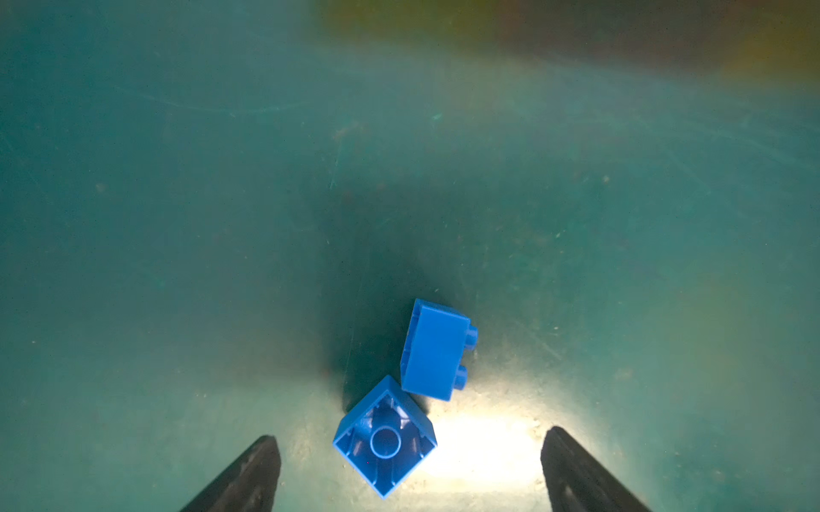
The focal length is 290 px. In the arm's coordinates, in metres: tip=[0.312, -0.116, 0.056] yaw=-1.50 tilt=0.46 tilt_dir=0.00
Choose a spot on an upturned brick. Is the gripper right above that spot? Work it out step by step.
Upturned brick: pixel (385, 438)
Spot straight below the gripper: (400, 402)
Gap right in the picture ≈ -0.006 m
Gap up in the picture ≈ -0.015 m
Picture right, in the arm's axes = (cos(yaw), sin(yaw)) = (cos(-1.50), sin(-1.50)) = (0.071, -0.997)
Picture up, in the arm's axes = (-sin(yaw), cos(yaw)) = (0.997, 0.071)
Move = gap right · picture right + gap up · picture up = -0.006 · (0.071, -0.997) + (-0.015) · (0.997, 0.071) = (-0.015, 0.005) m
Target = tip + move = (0.312, -0.116) + (-0.015, 0.005) = (0.297, -0.111) m
Distance to move = √((-0.015)² + 0.005²) = 0.016 m
Lined up (within 0.02 m)? 0.016 < 0.02, so yes
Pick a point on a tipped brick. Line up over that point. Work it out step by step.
Tipped brick: pixel (432, 350)
Spot straight below the gripper: (400, 402)
Gap right in the picture ≈ 0.012 m
Gap up in the picture ≈ 0.024 m
Picture right, in the arm's axes = (cos(yaw), sin(yaw)) = (cos(-1.50), sin(-1.50)) = (0.071, -0.997)
Picture up, in the arm's axes = (-sin(yaw), cos(yaw)) = (0.997, 0.071)
Move = gap right · picture right + gap up · picture up = 0.012 · (0.071, -0.997) + 0.024 · (0.997, 0.071) = (0.025, -0.010) m
Target = tip + move = (0.312, -0.116) + (0.025, -0.010) = (0.337, -0.126) m
Distance to move = √(0.025² + (-0.010)²) = 0.027 m
Lined up already (within 0.02 m)? 0.027 ≥ 0.02, so no
